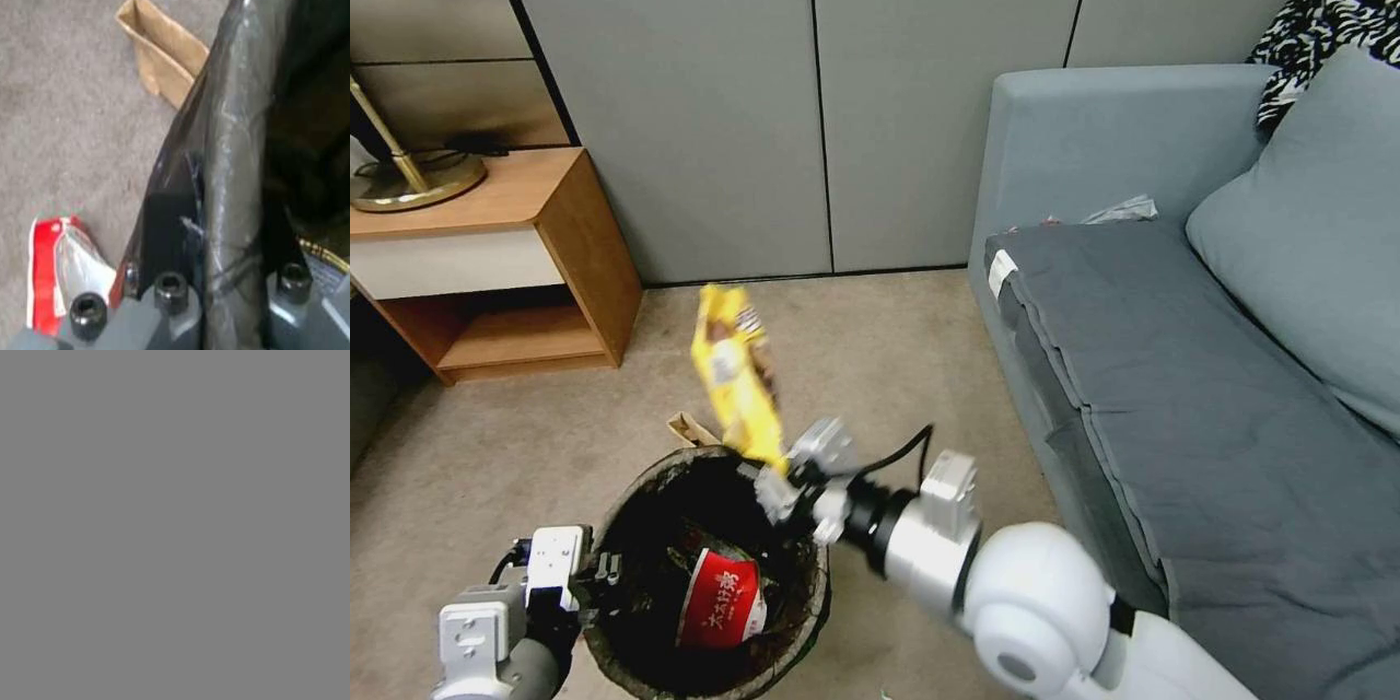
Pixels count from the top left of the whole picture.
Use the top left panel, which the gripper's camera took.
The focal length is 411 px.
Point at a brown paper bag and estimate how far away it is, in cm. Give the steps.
Position in the image: (164, 51)
Edge pixels: (138, 71), (177, 22)
Size in the image = √((177 - 138)² + (71 - 22)²) = 63 px
Real size ≈ 7.9 cm
Distance from the camera = focal length · real size / size in the image = 411 · 7.9 / 63 = 51.5 cm
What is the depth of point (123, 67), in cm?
60.4
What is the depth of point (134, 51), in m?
0.61
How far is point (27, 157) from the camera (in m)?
0.57
